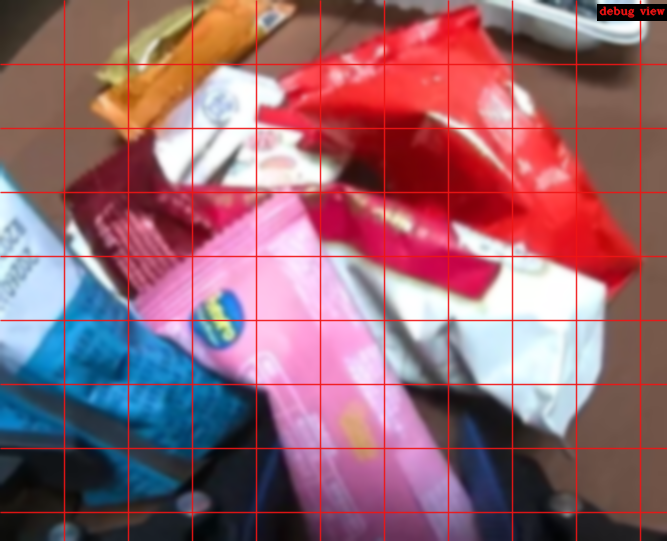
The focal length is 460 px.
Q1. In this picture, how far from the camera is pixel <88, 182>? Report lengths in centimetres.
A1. 11.1

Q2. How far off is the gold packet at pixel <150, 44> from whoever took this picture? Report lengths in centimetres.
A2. 20.6

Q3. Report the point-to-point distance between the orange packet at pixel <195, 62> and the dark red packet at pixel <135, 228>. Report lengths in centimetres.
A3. 12.4

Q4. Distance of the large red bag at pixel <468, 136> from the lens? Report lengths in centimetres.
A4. 11.0

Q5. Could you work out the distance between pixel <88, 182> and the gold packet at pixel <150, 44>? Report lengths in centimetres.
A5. 13.8

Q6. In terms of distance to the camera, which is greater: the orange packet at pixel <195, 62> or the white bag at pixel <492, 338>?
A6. orange packet

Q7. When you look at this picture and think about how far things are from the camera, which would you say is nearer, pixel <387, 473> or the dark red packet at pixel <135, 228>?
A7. pixel <387, 473>

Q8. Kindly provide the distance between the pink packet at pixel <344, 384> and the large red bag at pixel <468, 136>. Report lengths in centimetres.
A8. 6.9

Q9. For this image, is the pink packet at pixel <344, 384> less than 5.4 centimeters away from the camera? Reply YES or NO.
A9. NO

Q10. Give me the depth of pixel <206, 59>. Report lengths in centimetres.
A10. 20.0

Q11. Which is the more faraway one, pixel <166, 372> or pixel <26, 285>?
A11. pixel <166, 372>

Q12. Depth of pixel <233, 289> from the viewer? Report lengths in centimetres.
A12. 10.3

